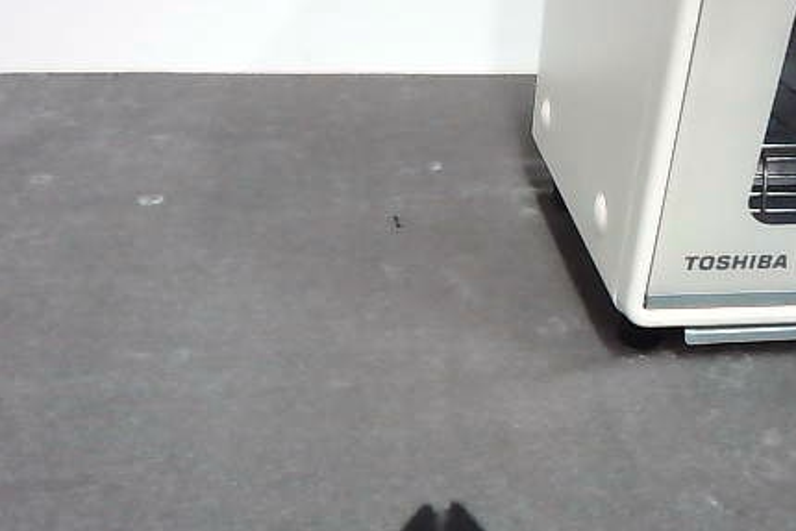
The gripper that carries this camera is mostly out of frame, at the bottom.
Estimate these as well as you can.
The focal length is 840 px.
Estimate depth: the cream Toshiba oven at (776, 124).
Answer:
About 11.7 inches from the camera.
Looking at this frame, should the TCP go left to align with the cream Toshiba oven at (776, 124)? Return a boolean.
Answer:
false
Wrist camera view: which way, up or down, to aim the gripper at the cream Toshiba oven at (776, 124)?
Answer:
Up in the wrist-cam view.
